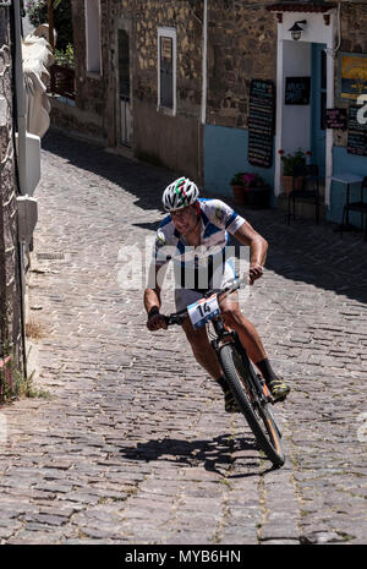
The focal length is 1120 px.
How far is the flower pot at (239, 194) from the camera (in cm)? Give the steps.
Edge pixels: (238, 185), (239, 205)
Physical size ≈ 33.6 cm
Size in the image = √((239 - 238)² + (205 - 185)²) = 20 px
Distance from the camera = focal length · physical size / size in the image = 1120 · 33.6 / 20 = 1881.6 cm
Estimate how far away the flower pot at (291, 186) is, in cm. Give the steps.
Edge pixels: (281, 184), (302, 184)
Physical size ≈ 32.2 cm
Size in the image = 302 - 281 = 21 px
Distance from the camera = focal length · physical size / size in the image = 1120 · 32.2 / 21 = 1717.3 cm
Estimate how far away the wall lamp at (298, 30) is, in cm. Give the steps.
Edge pixels: (304, 19), (295, 41)
Physical size ≈ 35.0 cm
Size in the image = √((304 - 295)² + (41 - 19)²) = 24 px
Distance from the camera = focal length · physical size / size in the image = 1120 · 35.0 / 24 = 1633.3 cm
